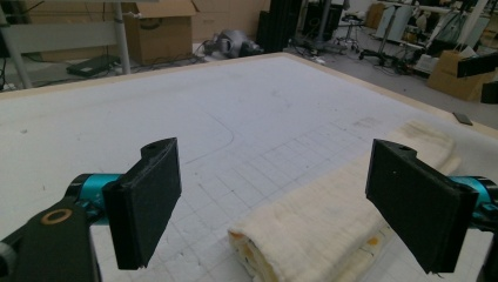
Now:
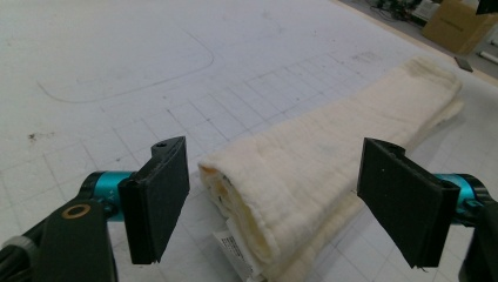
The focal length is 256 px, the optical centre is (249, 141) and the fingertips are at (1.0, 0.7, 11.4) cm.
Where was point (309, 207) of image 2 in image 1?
[321, 263]
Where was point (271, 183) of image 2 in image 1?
[288, 244]
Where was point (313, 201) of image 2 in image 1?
[323, 258]
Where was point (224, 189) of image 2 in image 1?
[250, 251]
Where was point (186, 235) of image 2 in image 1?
out of view
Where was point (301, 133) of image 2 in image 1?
[311, 198]
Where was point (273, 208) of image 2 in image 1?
[290, 265]
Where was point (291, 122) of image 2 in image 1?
[302, 189]
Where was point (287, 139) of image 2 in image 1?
[299, 204]
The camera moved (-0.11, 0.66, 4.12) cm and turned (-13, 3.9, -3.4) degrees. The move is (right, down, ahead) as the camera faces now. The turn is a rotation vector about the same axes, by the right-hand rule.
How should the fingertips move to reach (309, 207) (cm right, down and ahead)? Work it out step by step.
Same point in image 1: (321, 263)
Lens distortion: small
Corrected for the turn = (321, 263) rotated by (13, -3.9, 3.4) degrees = (293, 200)
Shift in x = 293 − 309 = -16 px
Pixels from centre = 293 − 249 = 44 px
Depth = (focal length × move right − pixels from centre × move ahead) ÷ shift = (256 × (-0.11) − 44 × 4.12) ÷ (-16) = (-28.16 − 181.28) ÷ (-16) = -209.44 ÷ (-16) = 13.1 cm
Right of the camera = (x − centre x) × depth ÷ focal length = (309 − 249) × 13.1 ÷ 256 = 3.1 cm
Down from the camera = (y − centre y) × depth ÷ focal length = (207 − 141) × 13.1 ÷ 256 = 3.4 cm
From the fingertips = (right, down, depth) − fingertips = (3.1, 3.4, 13.1) − (1.0, 0.7, 11.4) = (2.1, 2.7, 1.7) cm
If I closed now, would that point be between the fingertips? no
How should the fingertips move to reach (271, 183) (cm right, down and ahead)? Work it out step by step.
Same point in image 1: (288, 244)
Lens distortion: small
Corrected for the turn = (288, 244) rotated by (13, -3.9, 3.4) degrees = (264, 182)
Shift in x = 264 − 271 = -7 px, too small to triangulate
Depth ≈ 13.2 cm
Right of the camera = (x − centre x) × depth ÷ focal length = (271 − 249) × 13.2 ÷ 256 = 1.1 cm
Down from the camera = (y − centre y) × depth ÷ focal length = (183 − 141) × 13.2 ÷ 256 = 2.2 cm
From the fingertips = (right, down, depth) − fingertips = (1.1, 2.2, 13.2) − (1.0, 0.7, 11.4) = (0.1, 1.5, 1.8) cm
If I closed now, would that point be between the fingertips? no
